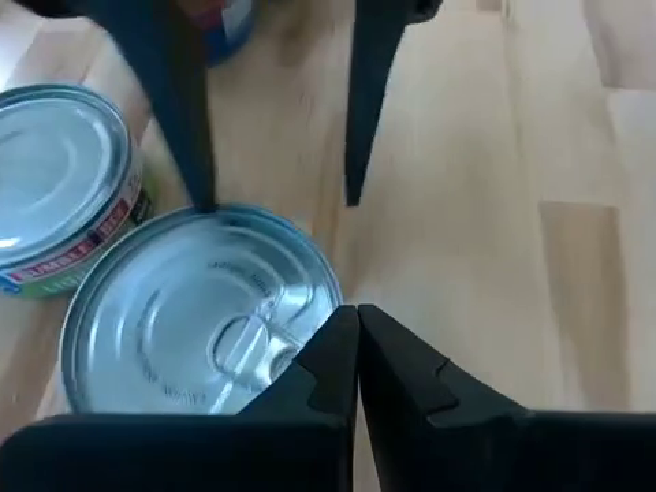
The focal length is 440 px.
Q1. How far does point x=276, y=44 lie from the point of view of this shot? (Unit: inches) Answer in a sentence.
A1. Point x=276, y=44 sits about 9.4 inches away.

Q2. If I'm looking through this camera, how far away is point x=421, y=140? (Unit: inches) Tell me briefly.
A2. 8.1 inches.

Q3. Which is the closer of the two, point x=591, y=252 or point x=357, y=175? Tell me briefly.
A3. Looks like point x=357, y=175.

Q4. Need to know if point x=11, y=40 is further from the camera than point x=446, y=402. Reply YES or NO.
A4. YES

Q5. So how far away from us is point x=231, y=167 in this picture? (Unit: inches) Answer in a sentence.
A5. That's 7.9 inches.

